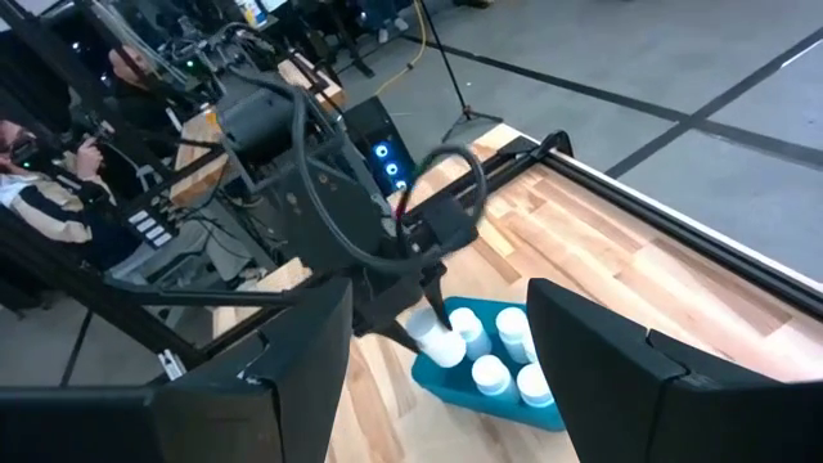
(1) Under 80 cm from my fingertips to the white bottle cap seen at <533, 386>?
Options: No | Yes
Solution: Yes
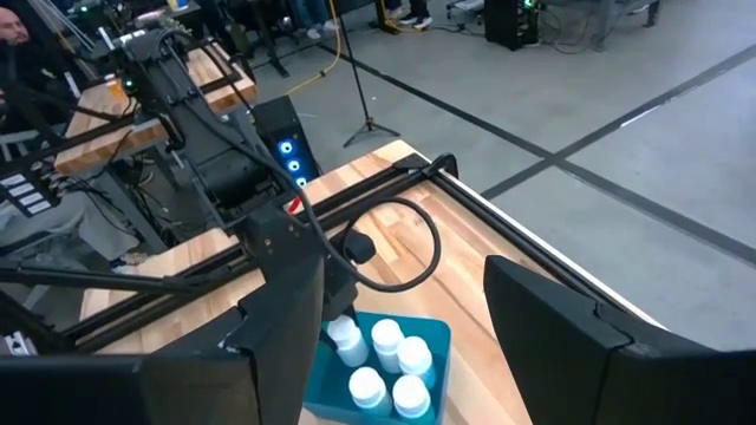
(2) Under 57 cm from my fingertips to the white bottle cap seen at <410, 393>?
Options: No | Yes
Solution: Yes
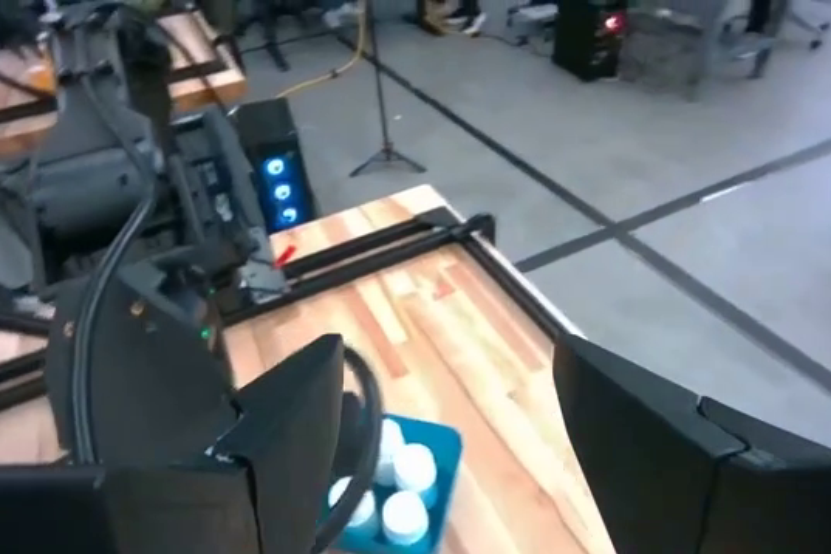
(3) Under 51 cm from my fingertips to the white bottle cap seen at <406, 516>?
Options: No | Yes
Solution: Yes
